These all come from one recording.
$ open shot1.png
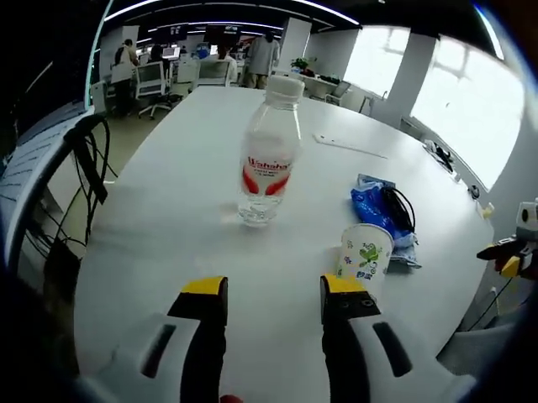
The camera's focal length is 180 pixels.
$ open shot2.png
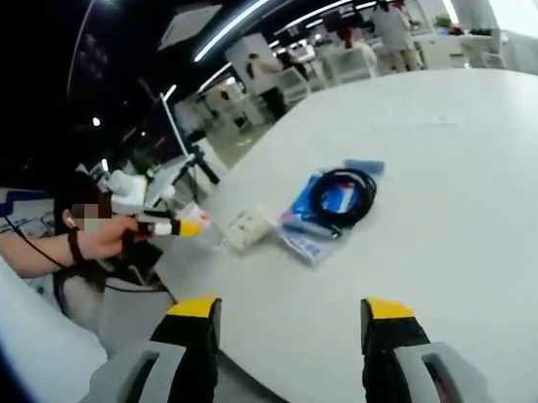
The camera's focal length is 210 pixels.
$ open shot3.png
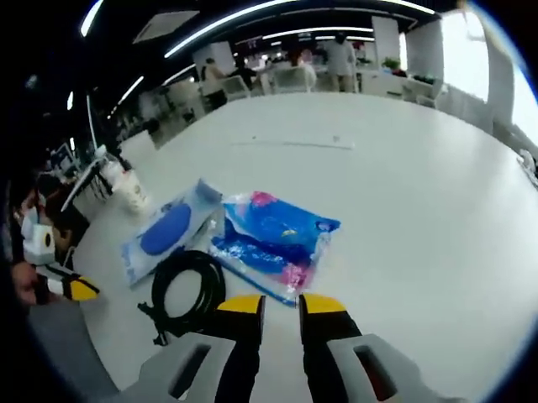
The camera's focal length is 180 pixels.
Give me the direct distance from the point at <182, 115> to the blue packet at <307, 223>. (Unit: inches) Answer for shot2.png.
Roughly 203.7 inches in a straight line.
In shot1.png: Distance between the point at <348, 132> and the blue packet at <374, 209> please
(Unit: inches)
Straight line: 17.1 inches.
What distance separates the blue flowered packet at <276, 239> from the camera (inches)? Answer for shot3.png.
It's 7.4 inches away.
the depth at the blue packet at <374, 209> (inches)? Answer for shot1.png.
Approximately 10.7 inches.
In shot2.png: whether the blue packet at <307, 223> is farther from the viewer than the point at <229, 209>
no
